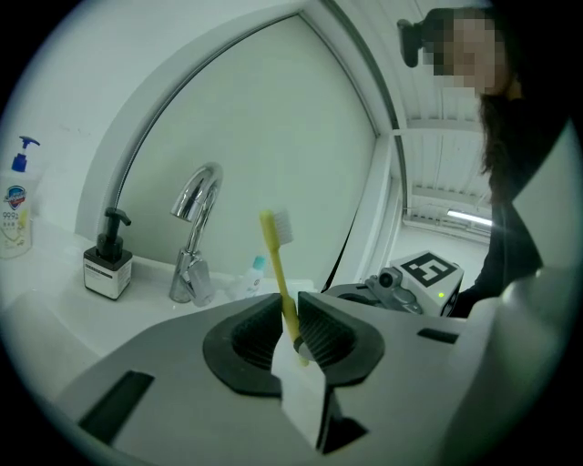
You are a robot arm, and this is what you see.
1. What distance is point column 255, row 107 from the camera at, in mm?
437
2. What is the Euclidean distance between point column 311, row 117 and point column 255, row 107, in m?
0.352
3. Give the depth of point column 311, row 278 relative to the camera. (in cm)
105.2
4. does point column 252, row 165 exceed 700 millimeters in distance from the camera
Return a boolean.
false
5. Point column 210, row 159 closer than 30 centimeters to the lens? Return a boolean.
false
